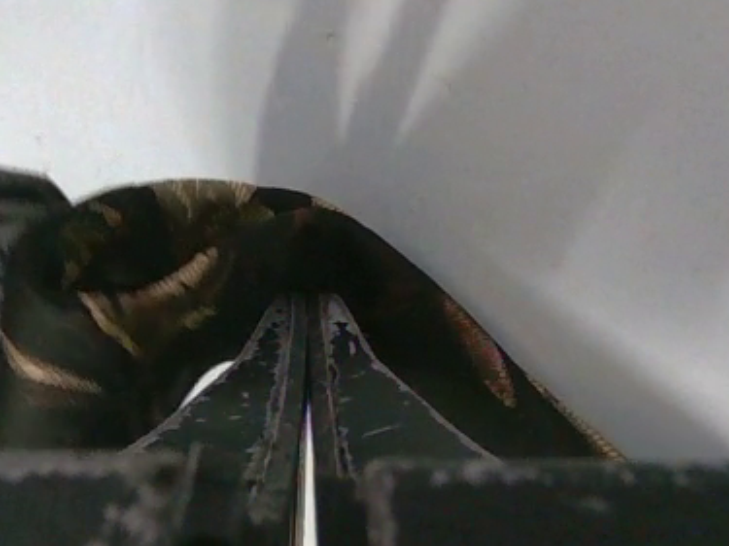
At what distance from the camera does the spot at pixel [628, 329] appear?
around 12.7 centimeters
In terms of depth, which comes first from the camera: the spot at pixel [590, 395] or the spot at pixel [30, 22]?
the spot at pixel [590, 395]
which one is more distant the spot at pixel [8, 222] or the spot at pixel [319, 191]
the spot at pixel [319, 191]
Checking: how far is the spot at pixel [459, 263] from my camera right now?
around 13.9 centimeters
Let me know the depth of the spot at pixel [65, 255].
around 11.6 centimeters
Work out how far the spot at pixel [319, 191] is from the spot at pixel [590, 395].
around 5.7 centimeters
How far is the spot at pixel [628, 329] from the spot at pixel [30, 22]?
around 14.0 centimeters
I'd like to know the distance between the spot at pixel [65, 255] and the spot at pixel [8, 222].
around 1.0 centimeters
